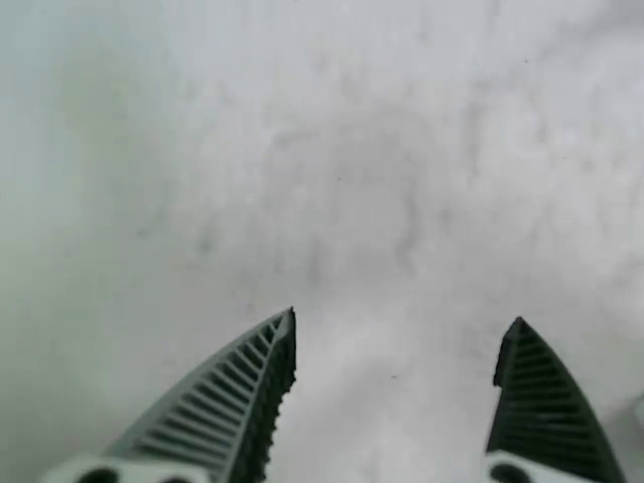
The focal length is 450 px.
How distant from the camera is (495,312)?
161 millimetres

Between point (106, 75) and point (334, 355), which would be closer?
point (334, 355)

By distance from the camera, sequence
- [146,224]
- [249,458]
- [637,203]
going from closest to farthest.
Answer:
[249,458] < [637,203] < [146,224]

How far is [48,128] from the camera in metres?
0.19

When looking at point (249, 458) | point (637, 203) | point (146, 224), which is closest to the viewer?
point (249, 458)

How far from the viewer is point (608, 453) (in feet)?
0.26

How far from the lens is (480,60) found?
16.8 centimetres

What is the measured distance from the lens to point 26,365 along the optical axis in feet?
0.61

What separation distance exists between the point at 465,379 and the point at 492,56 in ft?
0.38

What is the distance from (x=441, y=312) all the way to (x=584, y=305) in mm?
48

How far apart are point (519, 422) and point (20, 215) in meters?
0.20

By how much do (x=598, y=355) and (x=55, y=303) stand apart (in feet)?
0.67

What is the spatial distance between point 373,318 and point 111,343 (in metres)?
0.10

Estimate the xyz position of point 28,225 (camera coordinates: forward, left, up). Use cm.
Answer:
(19.0, 12.2, 0.7)

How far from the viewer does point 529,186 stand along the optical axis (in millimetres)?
162

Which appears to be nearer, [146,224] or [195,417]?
[195,417]

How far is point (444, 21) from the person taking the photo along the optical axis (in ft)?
0.56

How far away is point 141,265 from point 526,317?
0.15m

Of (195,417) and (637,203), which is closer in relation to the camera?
(195,417)

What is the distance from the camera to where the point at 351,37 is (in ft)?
0.58

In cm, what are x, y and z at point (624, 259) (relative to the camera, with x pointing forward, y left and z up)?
(15.6, -10.3, -0.5)

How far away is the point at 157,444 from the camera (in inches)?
3.22

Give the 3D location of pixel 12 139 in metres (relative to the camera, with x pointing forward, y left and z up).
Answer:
(0.195, 0.132, 0.044)
